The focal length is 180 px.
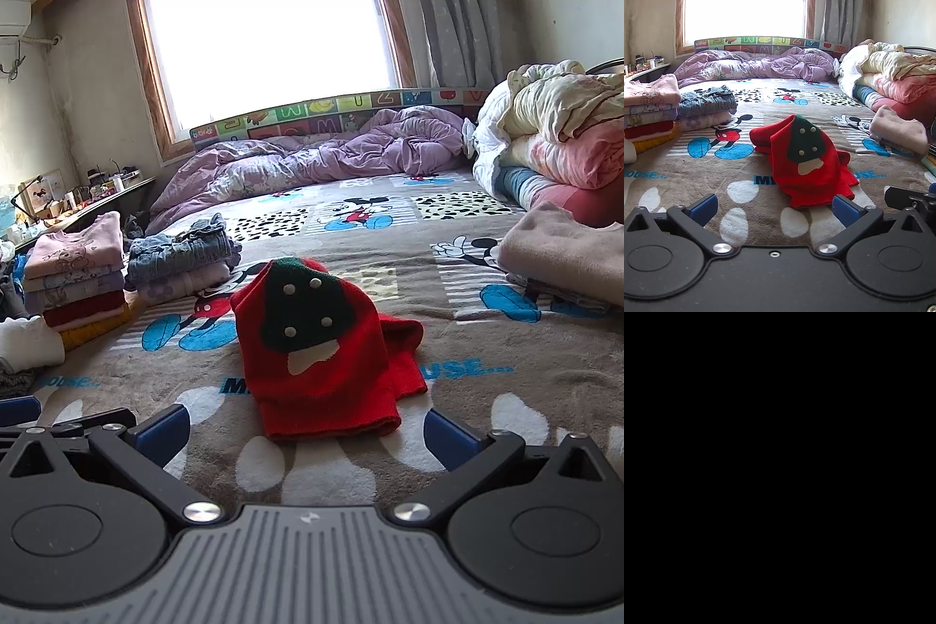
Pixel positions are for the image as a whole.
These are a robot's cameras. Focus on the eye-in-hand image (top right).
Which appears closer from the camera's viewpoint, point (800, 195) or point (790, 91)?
point (800, 195)

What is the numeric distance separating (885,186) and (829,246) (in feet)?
1.447

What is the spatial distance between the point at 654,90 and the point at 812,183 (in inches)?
20.50

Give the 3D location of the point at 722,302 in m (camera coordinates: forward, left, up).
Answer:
(0.035, 0.016, -0.041)

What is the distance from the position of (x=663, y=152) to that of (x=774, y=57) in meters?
1.545

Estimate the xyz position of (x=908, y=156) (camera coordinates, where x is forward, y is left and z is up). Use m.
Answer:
(0.530, -0.467, -0.002)

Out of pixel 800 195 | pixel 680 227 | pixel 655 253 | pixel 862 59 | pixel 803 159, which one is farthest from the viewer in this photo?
pixel 862 59

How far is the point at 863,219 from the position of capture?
0.265ft

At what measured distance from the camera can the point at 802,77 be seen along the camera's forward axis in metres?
1.489

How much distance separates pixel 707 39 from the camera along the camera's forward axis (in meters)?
1.478

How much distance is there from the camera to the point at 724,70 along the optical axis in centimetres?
139.5

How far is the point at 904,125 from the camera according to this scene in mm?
572

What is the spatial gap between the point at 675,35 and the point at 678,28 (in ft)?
0.270

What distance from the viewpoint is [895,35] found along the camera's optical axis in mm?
1193

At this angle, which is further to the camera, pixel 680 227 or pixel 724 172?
pixel 724 172

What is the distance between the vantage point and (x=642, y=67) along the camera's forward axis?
127.1cm

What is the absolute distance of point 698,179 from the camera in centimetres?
39.8

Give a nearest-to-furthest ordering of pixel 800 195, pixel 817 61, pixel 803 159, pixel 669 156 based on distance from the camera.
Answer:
pixel 800 195, pixel 803 159, pixel 669 156, pixel 817 61

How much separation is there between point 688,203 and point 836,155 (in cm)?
36.4

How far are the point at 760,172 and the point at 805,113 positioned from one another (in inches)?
17.54

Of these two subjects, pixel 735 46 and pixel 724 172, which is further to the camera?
pixel 735 46

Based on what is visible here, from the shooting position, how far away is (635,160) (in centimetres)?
41.7

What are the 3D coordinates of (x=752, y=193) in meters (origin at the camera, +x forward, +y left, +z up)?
(0.381, 0.060, -0.081)
